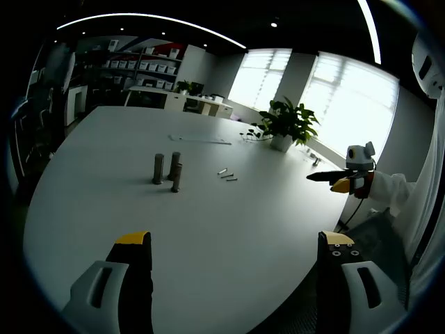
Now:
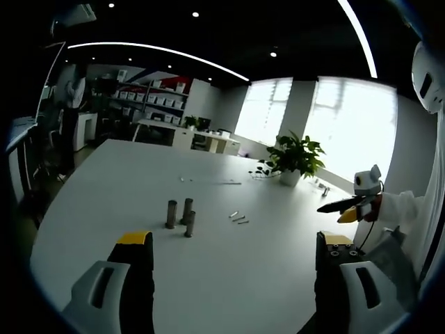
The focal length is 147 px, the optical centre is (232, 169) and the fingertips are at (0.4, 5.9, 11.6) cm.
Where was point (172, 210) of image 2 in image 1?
[158, 165]
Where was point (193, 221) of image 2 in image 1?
[180, 175]
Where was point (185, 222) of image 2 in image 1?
[172, 177]
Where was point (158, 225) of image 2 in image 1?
[145, 181]
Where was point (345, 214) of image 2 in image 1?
[338, 183]
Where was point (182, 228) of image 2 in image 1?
[169, 184]
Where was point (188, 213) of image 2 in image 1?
[174, 165]
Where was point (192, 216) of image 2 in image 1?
[179, 169]
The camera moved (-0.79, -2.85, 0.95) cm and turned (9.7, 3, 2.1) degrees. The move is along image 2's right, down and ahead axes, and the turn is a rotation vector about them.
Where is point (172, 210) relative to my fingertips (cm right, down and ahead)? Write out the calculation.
Same point in image 1: (158, 165)
Lens distortion: too large to triangulate
Depth by eye ≈ 27.7 cm
Right of the camera ≈ -12.4 cm
Down from the camera ≈ 8.3 cm
Offset = (right, down, depth) − fingertips = (-12.4, 8.3, 27.7) − (0.4, 5.9, 11.6) = (-12.8, 2.4, 16.1) cm
Is that point where the fingertips would close? no
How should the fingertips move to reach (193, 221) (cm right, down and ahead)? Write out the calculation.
Same point in image 1: (180, 175)
Lens distortion: too large to triangulate
Depth by eye ≈ 28.3 cm
Right of the camera ≈ -8.0 cm
Down from the camera ≈ 10.6 cm
Offset = (right, down, depth) − fingertips = (-8.0, 10.6, 28.3) − (0.4, 5.9, 11.6) = (-8.4, 4.7, 16.7) cm
Is that point where the fingertips would close? no
